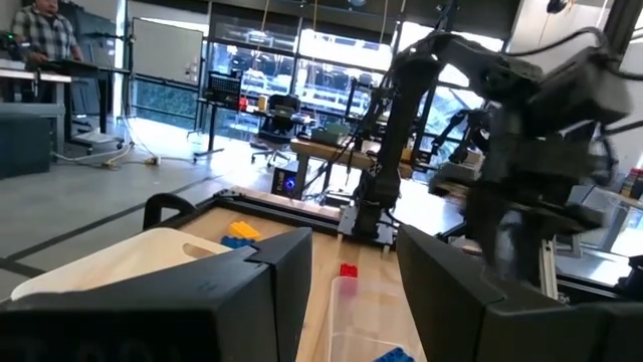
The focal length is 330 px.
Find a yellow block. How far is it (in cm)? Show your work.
Position in the image: (239, 230)
Endpoints: (229, 228), (257, 231)
Size in the image = √((257 - 229)² + (231 - 228)²) = 28 px
Real size ≈ 5.8 cm
Depth = focal length × real size / size in the image = 330 × 5.8 / 28 = 68.4 cm
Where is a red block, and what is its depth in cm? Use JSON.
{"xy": [347, 269], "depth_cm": 59.3}
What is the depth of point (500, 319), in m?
0.053
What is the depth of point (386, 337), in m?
0.460
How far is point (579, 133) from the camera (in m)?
0.336
